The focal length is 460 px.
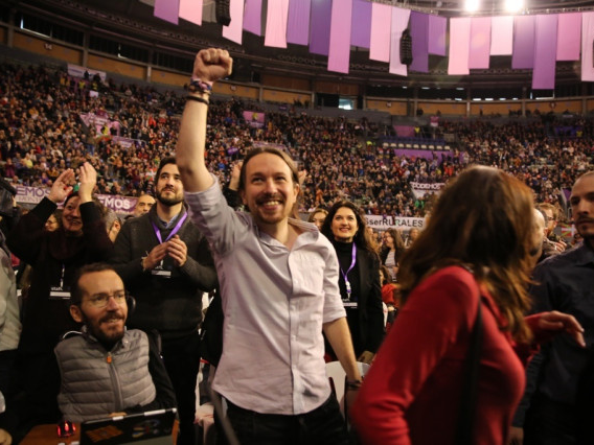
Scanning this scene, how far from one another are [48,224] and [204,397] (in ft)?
6.47

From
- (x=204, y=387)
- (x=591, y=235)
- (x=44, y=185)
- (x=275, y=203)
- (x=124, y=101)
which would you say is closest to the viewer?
(x=275, y=203)

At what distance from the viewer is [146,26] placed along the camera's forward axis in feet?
90.3

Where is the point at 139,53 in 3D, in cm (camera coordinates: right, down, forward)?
(-966, -1038, 2848)

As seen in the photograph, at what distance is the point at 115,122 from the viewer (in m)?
21.1

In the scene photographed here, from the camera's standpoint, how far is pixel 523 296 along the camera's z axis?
3.72 feet

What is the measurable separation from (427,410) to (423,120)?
3353 cm

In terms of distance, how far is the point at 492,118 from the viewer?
32.5 m

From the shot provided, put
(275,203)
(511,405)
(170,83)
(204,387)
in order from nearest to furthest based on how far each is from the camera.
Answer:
(511,405) → (275,203) → (204,387) → (170,83)

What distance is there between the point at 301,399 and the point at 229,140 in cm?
2425

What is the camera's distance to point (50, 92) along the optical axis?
68.7 ft

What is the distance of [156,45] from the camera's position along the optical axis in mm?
28445

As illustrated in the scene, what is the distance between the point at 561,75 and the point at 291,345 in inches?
1460

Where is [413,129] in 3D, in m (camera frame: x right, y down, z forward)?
(8.12, -6.51, 31.83)

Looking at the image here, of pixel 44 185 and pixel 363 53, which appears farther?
pixel 363 53

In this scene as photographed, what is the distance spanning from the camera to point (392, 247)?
23.4 ft

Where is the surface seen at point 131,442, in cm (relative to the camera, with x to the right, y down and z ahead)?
(-57, 76, 159)

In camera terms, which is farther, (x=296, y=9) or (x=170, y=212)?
(x=296, y=9)

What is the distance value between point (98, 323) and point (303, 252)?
122cm

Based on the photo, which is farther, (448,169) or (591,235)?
(448,169)

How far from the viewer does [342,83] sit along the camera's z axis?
33934mm

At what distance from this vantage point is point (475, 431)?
1014 mm

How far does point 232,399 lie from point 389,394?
751mm
